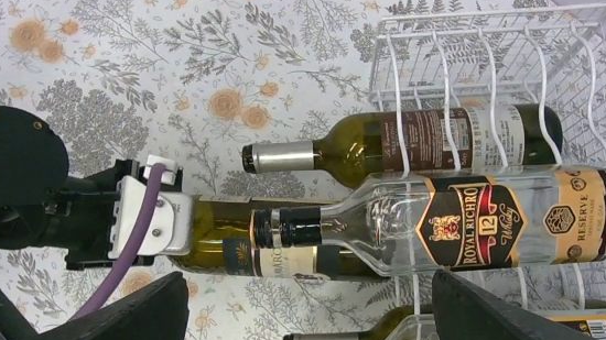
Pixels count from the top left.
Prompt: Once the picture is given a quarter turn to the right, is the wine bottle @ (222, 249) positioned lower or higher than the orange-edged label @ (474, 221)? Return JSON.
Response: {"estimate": "higher"}

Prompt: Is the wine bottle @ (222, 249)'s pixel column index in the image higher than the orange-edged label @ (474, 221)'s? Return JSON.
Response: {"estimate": "no"}

